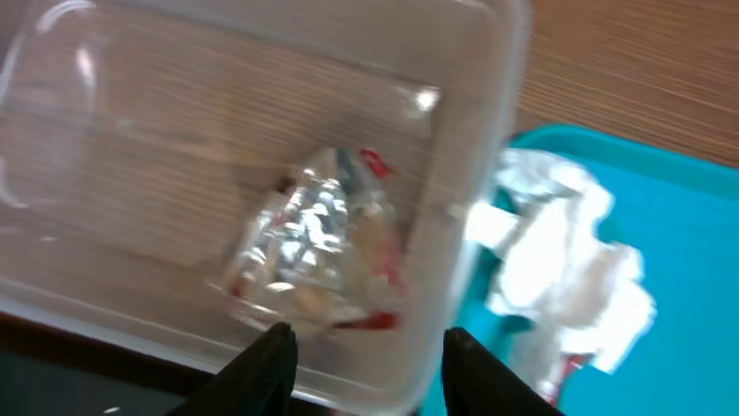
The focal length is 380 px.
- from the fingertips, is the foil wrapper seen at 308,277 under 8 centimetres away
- no
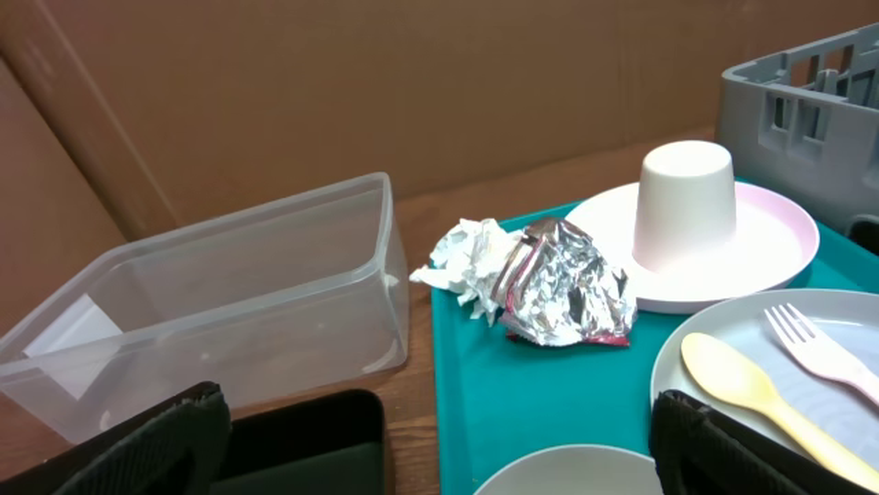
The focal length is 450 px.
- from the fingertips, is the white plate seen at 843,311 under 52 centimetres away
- yes
